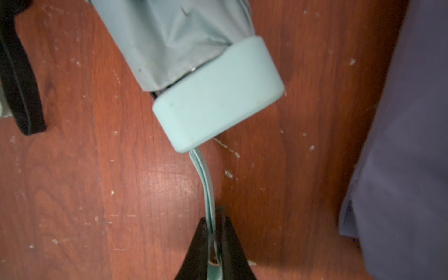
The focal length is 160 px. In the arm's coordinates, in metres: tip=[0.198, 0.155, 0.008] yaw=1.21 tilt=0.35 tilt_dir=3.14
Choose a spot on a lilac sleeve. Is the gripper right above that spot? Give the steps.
Lilac sleeve: pixel (399, 145)
Where the gripper would land: (219, 227)
Error right in the image ~ 0.071 m
Error up in the image ~ 0.053 m
Image right, in the arm's axes = (cos(yaw), sin(yaw)) = (cos(1.21), sin(1.21)) = (0.353, 0.936)
Image up, in the arm's axes = (-sin(yaw), cos(yaw)) = (-0.936, 0.353)
Move = error right * image right + error up * image up = 0.071 * (0.353, 0.936) + 0.053 * (-0.936, 0.353) = (-0.025, 0.085) m
Target = tip + move = (0.198, 0.155) + (-0.025, 0.085) = (0.173, 0.240) m
Distance to move = sqrt((-0.025)**2 + 0.085**2) = 0.089 m
Lined up (within 0.02 m)? 0.089 >= 0.02, so no
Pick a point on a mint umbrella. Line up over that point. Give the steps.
Mint umbrella: pixel (212, 102)
Where the gripper would land: (219, 227)
Error right in the image ~ 0.000 m
Error up in the image ~ 0.068 m
Image right, in the arm's axes = (cos(yaw), sin(yaw)) = (cos(1.21), sin(1.21)) = (0.353, 0.936)
Image up, in the arm's axes = (-sin(yaw), cos(yaw)) = (-0.936, 0.353)
Move = error right * image right + error up * image up = 0.000 * (0.353, 0.936) + 0.068 * (-0.936, 0.353) = (-0.064, 0.024) m
Target = tip + move = (0.198, 0.155) + (-0.064, 0.024) = (0.134, 0.179) m
Distance to move = sqrt((-0.064)**2 + 0.024**2) = 0.068 m
Lined up to begin with (within 0.02 m)? 0.068 >= 0.02, so no
